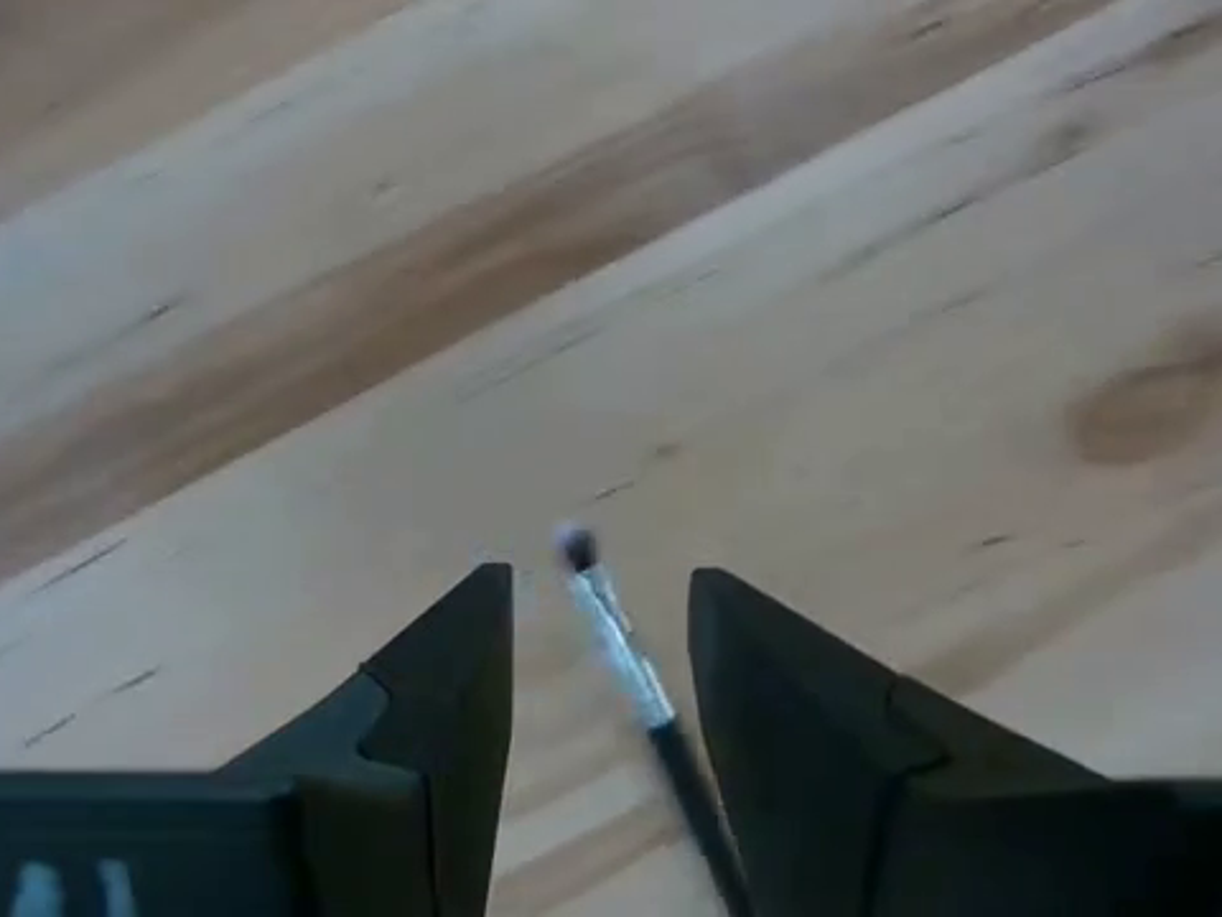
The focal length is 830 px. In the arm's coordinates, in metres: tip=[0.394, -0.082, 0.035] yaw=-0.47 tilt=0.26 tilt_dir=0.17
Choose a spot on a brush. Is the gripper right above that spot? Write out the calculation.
Brush: pixel (594, 594)
Going straight down, the gripper lands at: (569, 553)
Offset right in the image ≈ 0.005 m
Offset up in the image ≈ -0.008 m
Image right, in the arm's axes = (cos(yaw), sin(yaw)) = (cos(-0.47), sin(-0.47)) = (0.892, -0.453)
Image up, in the arm's axes = (-sin(yaw), cos(yaw)) = (0.453, 0.892)
Move = offset right · image right + offset up · image up = 0.005 · (0.892, -0.453) + (-0.008) · (0.453, 0.892) = (0.001, -0.009) m
New position = tip + move = (0.394, -0.082) + (0.001, -0.009) = (0.395, -0.091) m
Distance to move = √(0.001² + (-0.009)²) = 0.009 m
Lined up (within 0.02 m)? 0.009 < 0.02, so yes
